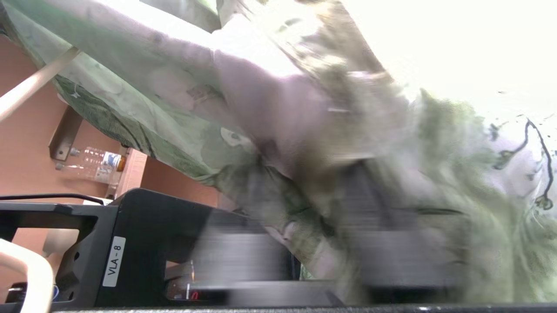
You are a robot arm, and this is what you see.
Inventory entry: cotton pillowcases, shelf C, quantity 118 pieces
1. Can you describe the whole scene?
A pale green and white patterned cloth fills much of the view, and part of it is blurred by motion. Dark gripper parts are near the bottom, next to a black piece of equipment with a white label reading VLA-8. On the left there is a clear bottle against a brownish-pink background.
2. What is the distance between point [62, 159] and the plastic bottle near [93, 163], measured point to point?
0.15 meters
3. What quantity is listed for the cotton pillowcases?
The listed quantity is 118 pieces.
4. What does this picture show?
It shows a close, partly blurred view of a light green and white patterned cloth at a dark gripper, with black equipment and a clear bottle off to the left.
